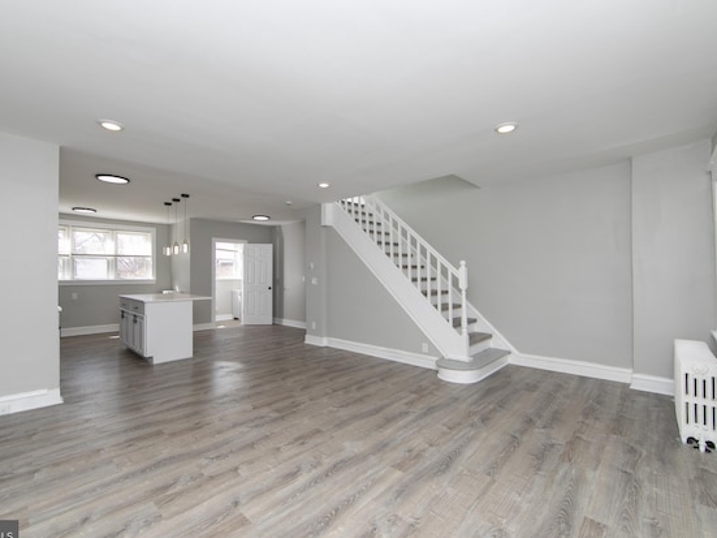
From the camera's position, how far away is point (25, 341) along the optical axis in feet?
10.1

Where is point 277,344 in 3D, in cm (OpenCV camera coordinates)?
(-151, 140, 632)

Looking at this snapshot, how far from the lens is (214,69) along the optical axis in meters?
2.05

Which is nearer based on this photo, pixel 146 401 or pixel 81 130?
pixel 81 130

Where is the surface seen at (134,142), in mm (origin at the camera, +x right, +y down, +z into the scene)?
(-2101, -1181, 3147)

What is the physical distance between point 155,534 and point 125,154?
11.1ft

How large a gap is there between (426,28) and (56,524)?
315cm

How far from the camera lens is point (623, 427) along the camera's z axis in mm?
2958

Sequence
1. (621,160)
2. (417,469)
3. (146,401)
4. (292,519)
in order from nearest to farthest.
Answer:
(292,519), (417,469), (146,401), (621,160)

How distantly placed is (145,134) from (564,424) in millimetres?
4435

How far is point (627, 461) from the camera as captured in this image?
2436 mm

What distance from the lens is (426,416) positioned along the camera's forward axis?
317cm

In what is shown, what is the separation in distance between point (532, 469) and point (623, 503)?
47cm

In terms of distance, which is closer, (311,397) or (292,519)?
(292,519)

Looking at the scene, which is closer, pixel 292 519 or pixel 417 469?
pixel 292 519

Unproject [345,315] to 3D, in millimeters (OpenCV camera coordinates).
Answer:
(-238, 810, 5919)

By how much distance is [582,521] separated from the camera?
1.84 meters

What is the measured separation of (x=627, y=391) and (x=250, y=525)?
4.02m

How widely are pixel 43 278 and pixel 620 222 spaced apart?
6215 millimetres

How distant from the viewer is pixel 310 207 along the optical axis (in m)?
6.39

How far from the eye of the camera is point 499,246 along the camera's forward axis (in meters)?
5.14

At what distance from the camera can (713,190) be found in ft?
11.0

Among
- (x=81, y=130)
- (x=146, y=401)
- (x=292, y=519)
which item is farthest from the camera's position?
(x=146, y=401)
